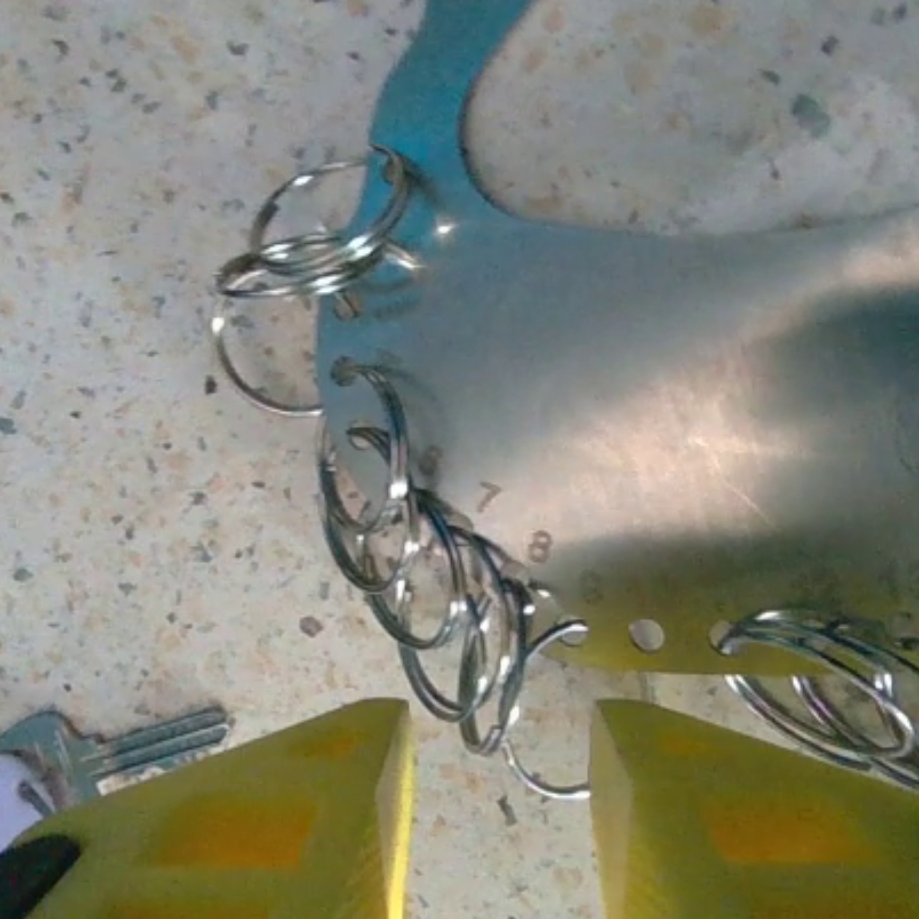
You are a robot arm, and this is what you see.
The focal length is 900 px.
After a horizontal flip of this frame, like a selfie preview, where would the metal plate at (x=714, y=426) appear: left or right?

left

If grasping right here misses the silvery key at (x=126, y=744), was the gripper too far to the right or left in the camera view?

right

